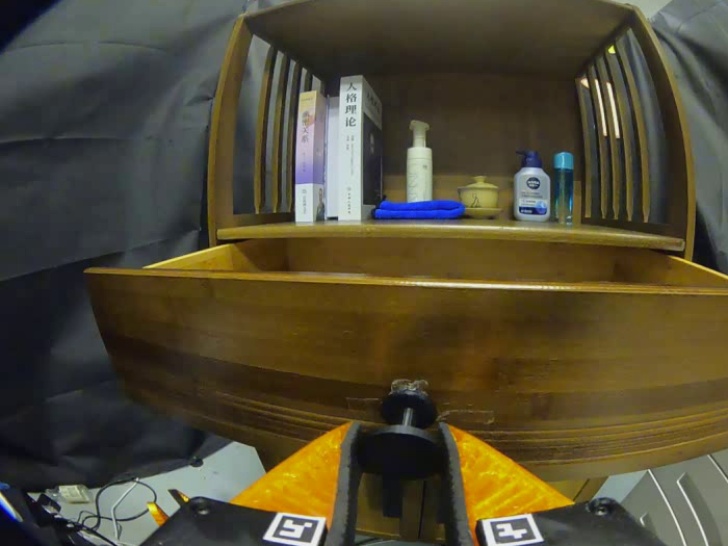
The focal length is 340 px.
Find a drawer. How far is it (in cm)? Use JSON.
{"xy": [600, 355], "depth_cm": 13.3}
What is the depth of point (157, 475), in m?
0.692
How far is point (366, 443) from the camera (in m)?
0.121
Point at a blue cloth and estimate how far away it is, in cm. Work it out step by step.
Position in the image: (429, 209)
Endpoints: (375, 209), (463, 209)
Apparent span = 463 - 375 = 88 px
Actual span ≈ 13.0 cm
Depth = focal length * actual span / apparent span = 340 * 13.0 / 88 = 50.2 cm
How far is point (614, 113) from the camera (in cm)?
39.2
